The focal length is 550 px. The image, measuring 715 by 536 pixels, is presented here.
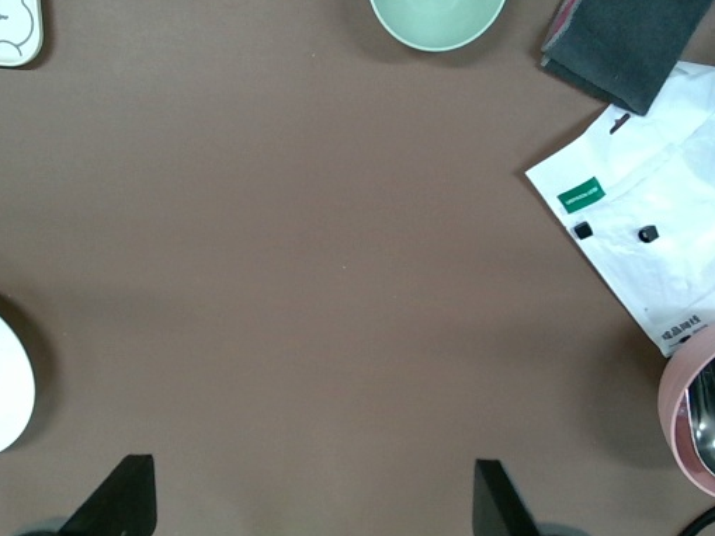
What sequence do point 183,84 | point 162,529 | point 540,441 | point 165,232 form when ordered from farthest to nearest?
point 162,529 > point 540,441 > point 165,232 > point 183,84

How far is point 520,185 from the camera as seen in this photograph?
21.65 inches

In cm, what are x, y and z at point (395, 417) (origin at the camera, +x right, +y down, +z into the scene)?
(4.4, 17.3, 62.7)

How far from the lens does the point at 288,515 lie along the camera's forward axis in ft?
2.195

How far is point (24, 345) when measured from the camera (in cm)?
61.9

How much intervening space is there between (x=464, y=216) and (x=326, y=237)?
0.473 ft

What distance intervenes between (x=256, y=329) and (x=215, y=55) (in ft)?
0.937

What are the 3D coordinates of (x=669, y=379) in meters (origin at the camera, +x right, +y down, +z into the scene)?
(0.312, 0.112, 0.541)

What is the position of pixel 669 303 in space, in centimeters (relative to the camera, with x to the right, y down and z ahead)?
(32.9, 3.8, 57.1)

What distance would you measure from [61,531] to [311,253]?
0.470 meters

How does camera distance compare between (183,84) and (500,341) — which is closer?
(183,84)

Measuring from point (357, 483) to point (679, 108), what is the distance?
533mm

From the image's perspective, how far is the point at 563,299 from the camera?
581mm

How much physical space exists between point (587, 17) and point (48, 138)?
536 millimetres

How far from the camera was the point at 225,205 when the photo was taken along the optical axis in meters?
0.566

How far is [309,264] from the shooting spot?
1.903ft

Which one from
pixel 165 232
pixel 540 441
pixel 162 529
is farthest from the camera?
pixel 162 529

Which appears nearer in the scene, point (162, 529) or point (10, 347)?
point (10, 347)

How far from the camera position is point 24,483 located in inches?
26.38

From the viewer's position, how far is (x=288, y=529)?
26.57 inches

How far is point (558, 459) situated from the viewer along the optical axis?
2.083 ft

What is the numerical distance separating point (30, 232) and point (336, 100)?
1.176 ft

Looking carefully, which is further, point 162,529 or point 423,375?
point 162,529
